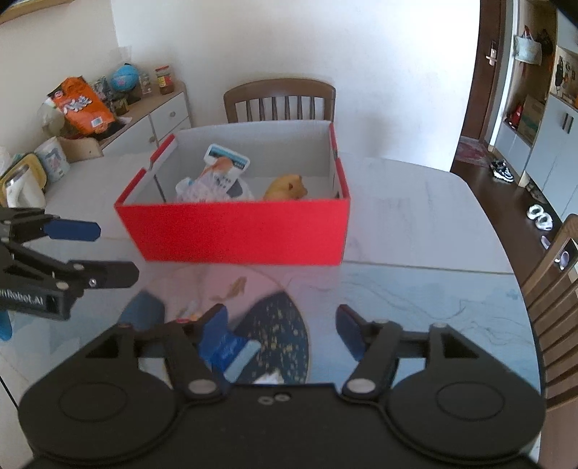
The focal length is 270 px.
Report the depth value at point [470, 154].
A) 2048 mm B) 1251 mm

A

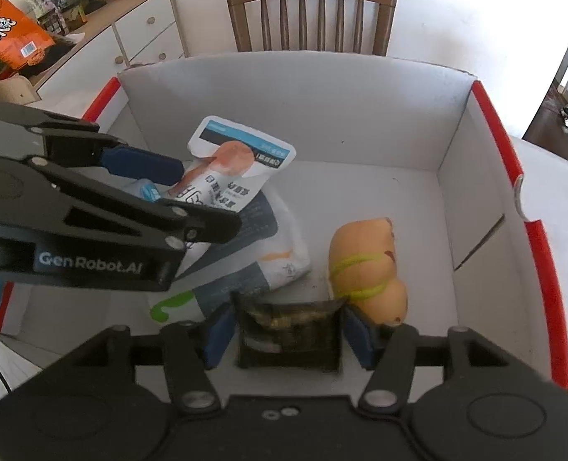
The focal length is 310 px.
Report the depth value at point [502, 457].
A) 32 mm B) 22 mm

A

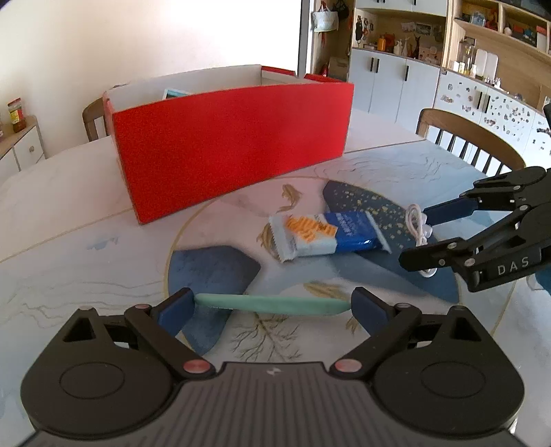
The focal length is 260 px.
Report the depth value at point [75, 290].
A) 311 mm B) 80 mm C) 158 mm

C

